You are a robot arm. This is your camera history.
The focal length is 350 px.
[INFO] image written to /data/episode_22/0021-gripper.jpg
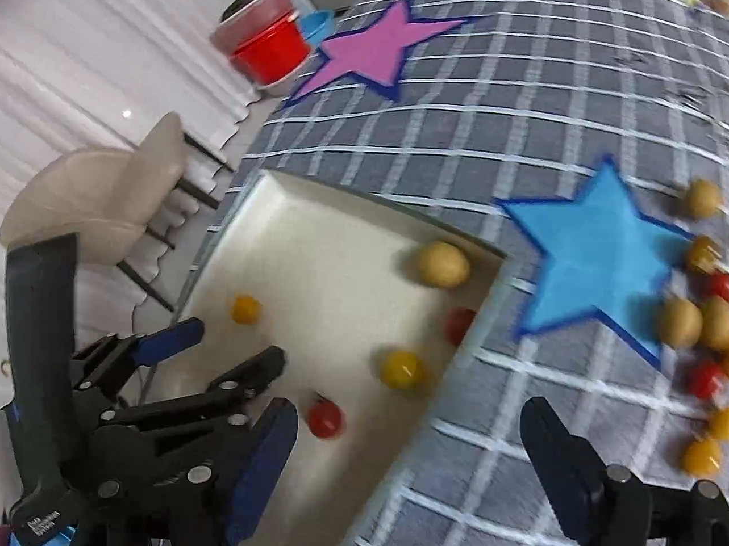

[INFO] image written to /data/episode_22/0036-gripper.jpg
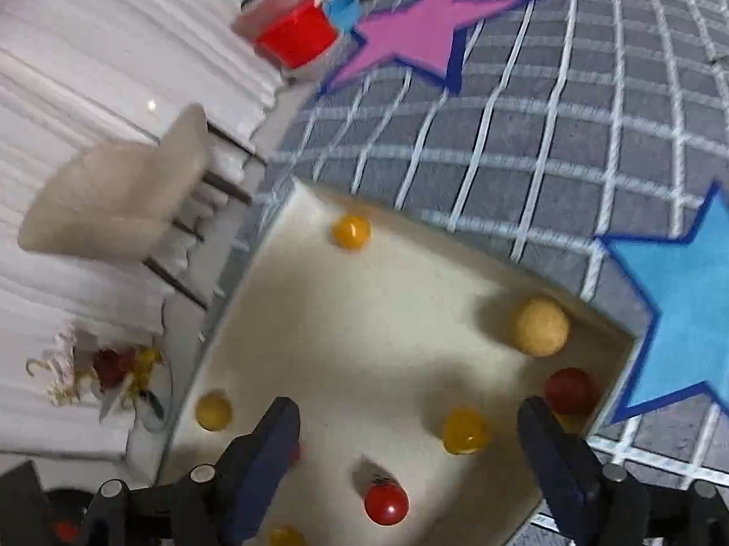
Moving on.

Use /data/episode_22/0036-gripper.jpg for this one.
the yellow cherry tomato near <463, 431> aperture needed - 2 centimetres.
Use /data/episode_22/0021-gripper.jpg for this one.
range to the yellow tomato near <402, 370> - 18 centimetres.
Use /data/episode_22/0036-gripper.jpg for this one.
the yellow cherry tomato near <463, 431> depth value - 14 centimetres.
